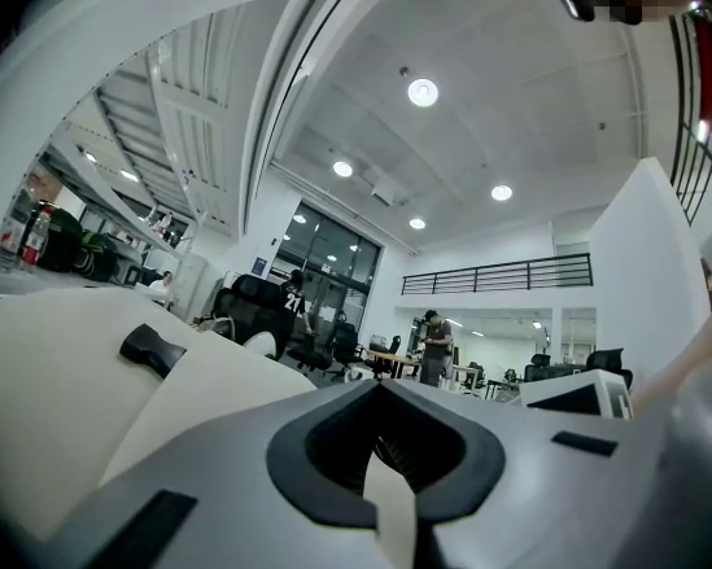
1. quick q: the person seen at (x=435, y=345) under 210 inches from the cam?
Yep
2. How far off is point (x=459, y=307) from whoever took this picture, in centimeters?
515.4 centimeters
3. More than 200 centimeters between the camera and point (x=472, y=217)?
Yep
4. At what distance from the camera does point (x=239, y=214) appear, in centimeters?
330.8 centimeters
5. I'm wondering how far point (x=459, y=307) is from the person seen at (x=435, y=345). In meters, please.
2.889 meters
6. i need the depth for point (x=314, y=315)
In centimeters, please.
610.0 centimeters
